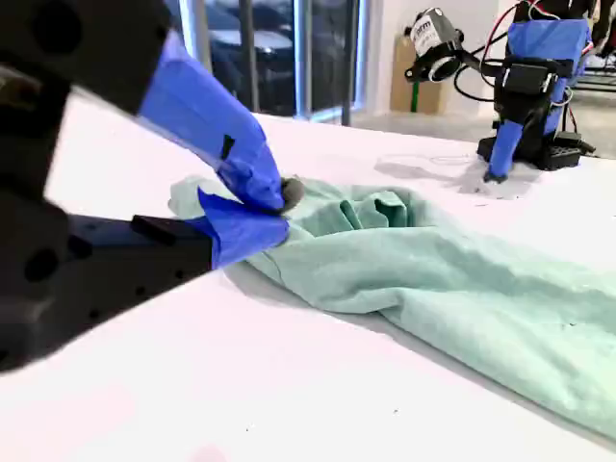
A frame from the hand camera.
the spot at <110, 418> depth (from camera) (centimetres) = 16.1
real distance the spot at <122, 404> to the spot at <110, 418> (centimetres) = 0.7
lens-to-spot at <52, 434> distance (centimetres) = 15.4
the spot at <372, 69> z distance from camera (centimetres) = 329.8
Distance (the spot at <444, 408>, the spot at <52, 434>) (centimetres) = 14.7
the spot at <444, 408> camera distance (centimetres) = 17.0
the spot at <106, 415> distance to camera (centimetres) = 16.2
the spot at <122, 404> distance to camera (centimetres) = 16.7
